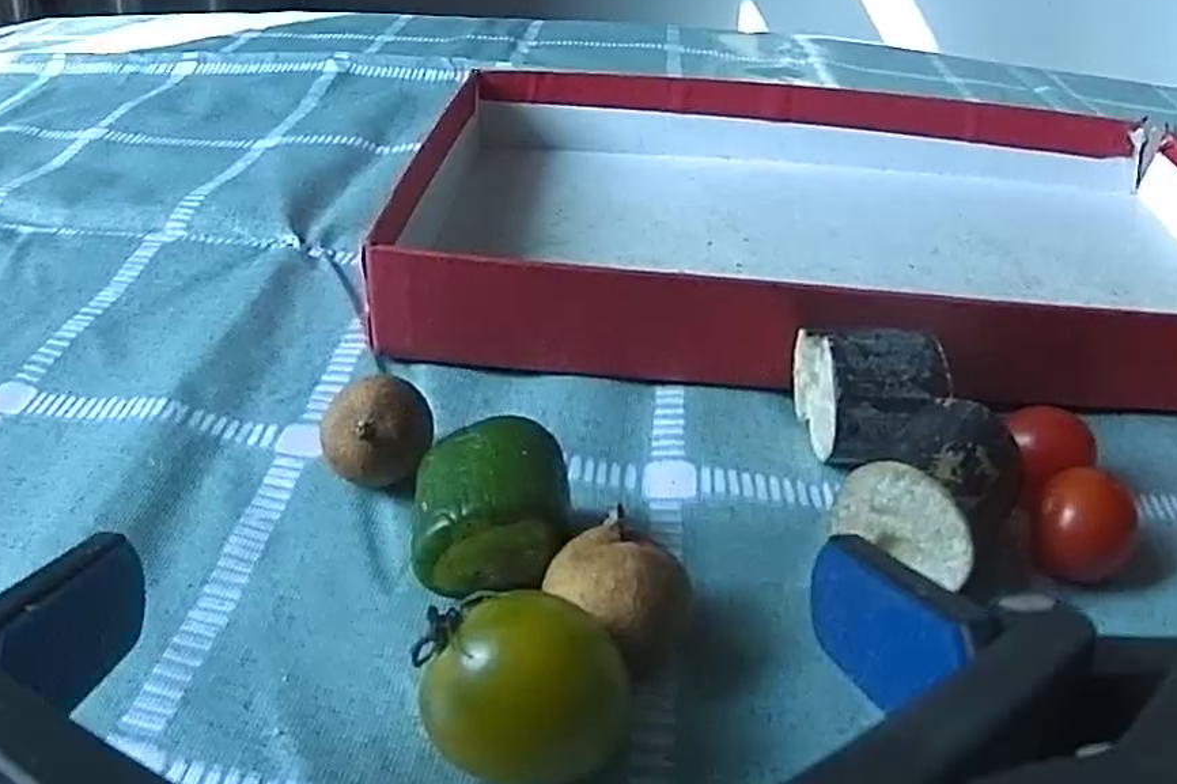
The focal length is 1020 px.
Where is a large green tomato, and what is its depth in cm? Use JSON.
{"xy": [521, 678], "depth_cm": 14.9}
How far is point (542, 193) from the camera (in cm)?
38.8
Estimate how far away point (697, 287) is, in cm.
25.1
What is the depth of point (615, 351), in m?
0.27
